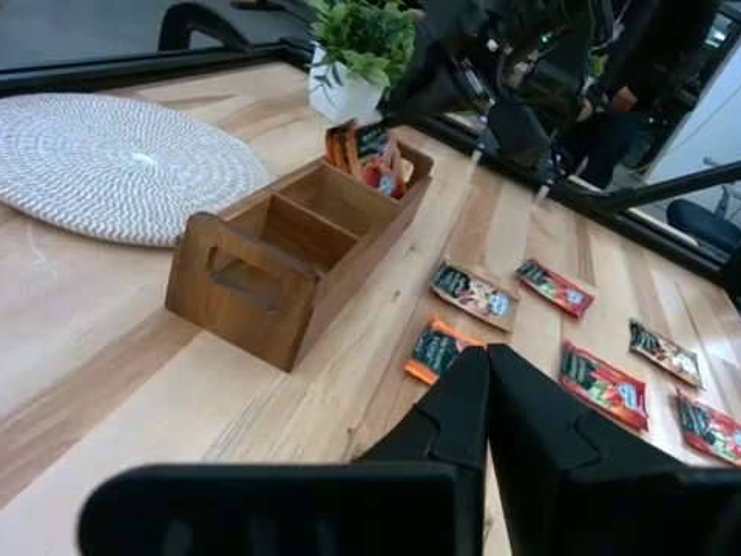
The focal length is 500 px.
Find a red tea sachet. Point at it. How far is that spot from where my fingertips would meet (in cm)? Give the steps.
Where the fingertips would meet: pixel (489, 370), depth ≈ 11.0 cm
Red tea sachet: pixel (605, 388), depth ≈ 38.8 cm
Forward = object depth - fingertip depth = 38.8 - 11.0 = 27.8 cm
Right of the fingertips ≈ 11.6 cm
Down from the fingertips ≈ 6.3 cm
Total distance = √(forward² + right² + down²) = √(27.8² + 11.6² + 6.3²) = 30.8 cm
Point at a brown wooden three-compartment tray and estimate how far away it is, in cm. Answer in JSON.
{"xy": [277, 257], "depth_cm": 24.3}
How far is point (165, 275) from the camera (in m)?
0.29
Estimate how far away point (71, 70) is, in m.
0.40
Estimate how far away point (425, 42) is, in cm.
36.5
